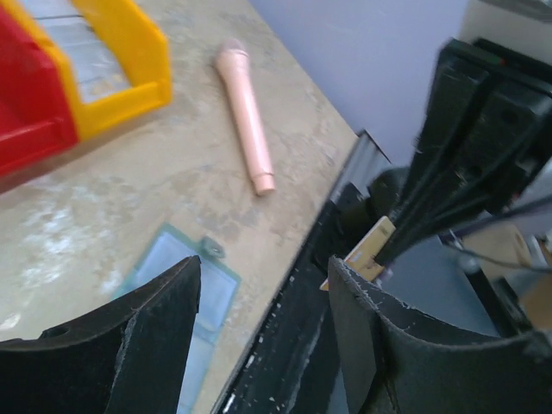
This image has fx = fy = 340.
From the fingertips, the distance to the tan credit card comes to 8.8 cm.
